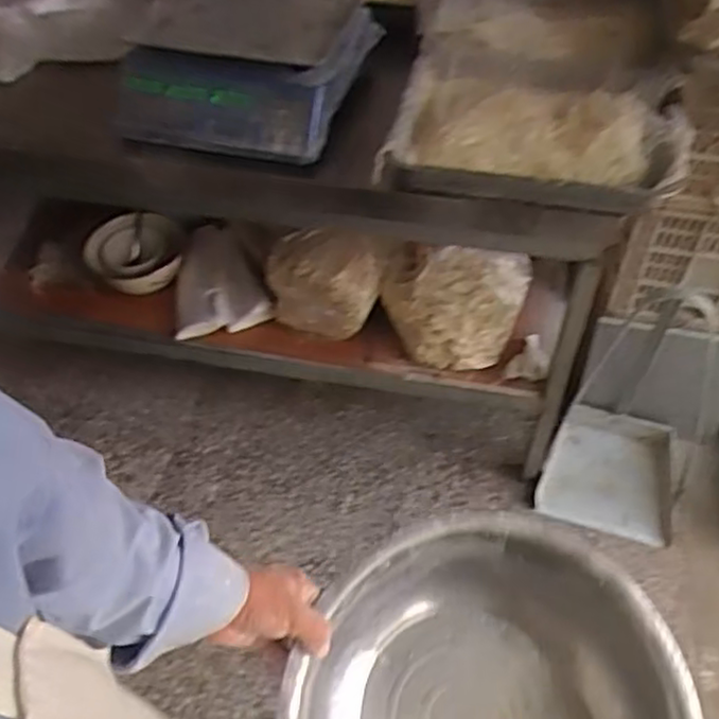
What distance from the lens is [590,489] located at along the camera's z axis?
5.465ft

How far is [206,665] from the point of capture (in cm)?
134.4

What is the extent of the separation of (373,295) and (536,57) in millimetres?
464

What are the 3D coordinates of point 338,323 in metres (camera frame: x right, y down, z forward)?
(-0.038, -0.065, 1.360)

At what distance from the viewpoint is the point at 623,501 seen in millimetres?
1639

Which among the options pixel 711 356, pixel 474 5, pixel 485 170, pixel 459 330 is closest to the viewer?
pixel 485 170

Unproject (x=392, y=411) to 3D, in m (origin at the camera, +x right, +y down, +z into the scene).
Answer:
(0.076, 0.119, 1.684)

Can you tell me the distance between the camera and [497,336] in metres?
1.36

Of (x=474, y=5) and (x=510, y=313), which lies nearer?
(x=474, y=5)

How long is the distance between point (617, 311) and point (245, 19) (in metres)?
0.93

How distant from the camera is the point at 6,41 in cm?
114.3

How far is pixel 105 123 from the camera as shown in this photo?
100.2cm

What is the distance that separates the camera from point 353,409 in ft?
5.52

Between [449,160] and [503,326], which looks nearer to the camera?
[449,160]

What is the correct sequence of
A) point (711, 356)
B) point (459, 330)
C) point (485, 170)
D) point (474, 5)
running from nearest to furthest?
point (485, 170) < point (474, 5) < point (459, 330) < point (711, 356)

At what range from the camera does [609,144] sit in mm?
980

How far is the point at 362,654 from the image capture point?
0.67 m

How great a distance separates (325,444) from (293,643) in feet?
3.39

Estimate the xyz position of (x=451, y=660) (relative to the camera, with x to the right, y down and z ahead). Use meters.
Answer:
(0.087, 0.284, 0.700)

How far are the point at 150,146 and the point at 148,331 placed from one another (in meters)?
0.49

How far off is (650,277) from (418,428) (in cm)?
58.8

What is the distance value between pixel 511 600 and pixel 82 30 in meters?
0.96

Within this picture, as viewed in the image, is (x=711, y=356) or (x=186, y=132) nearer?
(x=186, y=132)
